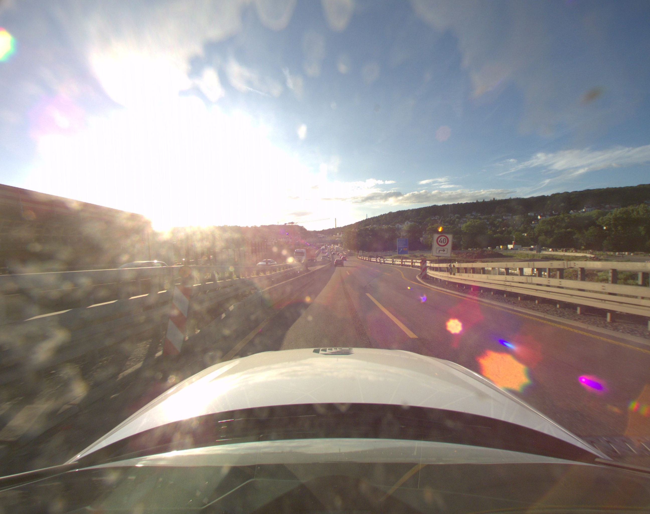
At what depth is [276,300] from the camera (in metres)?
8.53

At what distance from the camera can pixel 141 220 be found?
2519cm

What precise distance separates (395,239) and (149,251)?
3744cm

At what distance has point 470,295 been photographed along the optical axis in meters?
9.85

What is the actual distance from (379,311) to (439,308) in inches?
77.1

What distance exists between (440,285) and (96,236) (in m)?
29.3

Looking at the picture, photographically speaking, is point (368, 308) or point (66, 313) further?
point (368, 308)

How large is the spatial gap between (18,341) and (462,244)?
18.5 metres

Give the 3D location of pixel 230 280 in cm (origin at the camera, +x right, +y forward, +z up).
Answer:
(-335, 821, -84)

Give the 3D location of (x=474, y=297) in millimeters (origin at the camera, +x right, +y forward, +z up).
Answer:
(5454, 9149, -1545)

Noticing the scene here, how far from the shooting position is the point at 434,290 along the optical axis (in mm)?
11958

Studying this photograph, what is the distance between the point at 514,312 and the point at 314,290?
8.07 metres

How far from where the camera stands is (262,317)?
6.48m

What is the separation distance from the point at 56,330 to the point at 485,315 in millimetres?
8267

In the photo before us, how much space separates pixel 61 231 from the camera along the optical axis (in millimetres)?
21672

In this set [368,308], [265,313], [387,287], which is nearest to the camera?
[265,313]

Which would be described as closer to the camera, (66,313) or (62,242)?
(66,313)

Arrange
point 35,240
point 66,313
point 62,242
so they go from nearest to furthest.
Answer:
point 66,313 → point 35,240 → point 62,242

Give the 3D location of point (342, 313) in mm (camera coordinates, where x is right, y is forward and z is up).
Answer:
(365, 6872, -1611)

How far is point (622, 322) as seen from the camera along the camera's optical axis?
524 cm

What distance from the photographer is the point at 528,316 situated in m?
6.31

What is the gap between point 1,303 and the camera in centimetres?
326

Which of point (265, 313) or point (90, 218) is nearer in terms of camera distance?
point (265, 313)
